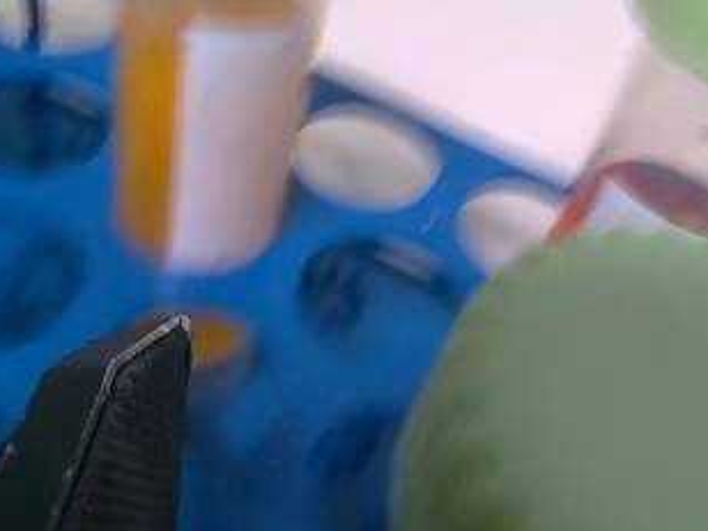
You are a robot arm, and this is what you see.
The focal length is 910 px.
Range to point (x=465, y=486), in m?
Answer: 0.062 m
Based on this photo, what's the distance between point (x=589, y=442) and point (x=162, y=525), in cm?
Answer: 4.9 cm
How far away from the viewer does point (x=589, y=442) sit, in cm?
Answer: 6.3 cm
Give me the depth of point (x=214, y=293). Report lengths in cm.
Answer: 14.3 cm
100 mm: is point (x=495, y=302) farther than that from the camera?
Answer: nope
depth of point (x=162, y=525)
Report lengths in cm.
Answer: 9.2 cm
